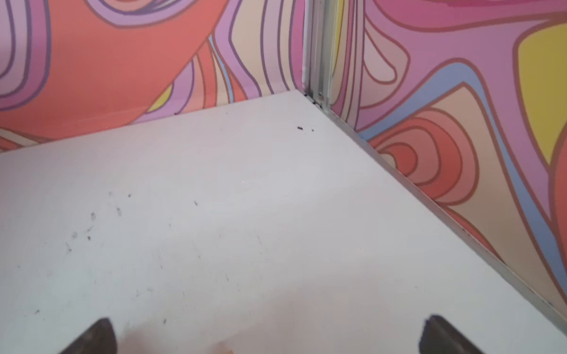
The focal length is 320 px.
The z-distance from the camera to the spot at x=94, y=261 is 0.264m.
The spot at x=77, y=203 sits 0.313m from the camera.
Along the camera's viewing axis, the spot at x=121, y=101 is 0.433m out.
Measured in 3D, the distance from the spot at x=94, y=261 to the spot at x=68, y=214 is 0.070m.
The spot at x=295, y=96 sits 0.496m from the camera.
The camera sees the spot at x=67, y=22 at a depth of 0.360m.
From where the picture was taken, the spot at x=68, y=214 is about 0.302m away.
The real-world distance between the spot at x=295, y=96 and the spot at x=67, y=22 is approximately 0.312m.
